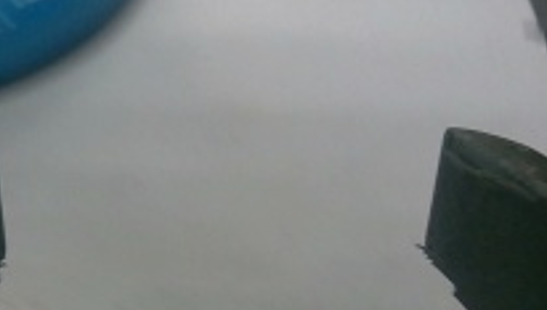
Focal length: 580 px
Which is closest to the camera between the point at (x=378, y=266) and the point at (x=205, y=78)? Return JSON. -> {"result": "point at (x=378, y=266)"}
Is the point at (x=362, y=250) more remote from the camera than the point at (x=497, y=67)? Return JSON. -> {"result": false}
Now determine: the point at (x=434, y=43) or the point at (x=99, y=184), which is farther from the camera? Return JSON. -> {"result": "point at (x=434, y=43)"}
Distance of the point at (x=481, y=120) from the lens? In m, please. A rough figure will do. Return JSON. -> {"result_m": 0.17}
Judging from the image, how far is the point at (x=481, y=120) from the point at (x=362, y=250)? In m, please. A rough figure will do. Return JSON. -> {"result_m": 0.05}
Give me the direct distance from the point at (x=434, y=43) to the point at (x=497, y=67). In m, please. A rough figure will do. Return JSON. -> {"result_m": 0.02}
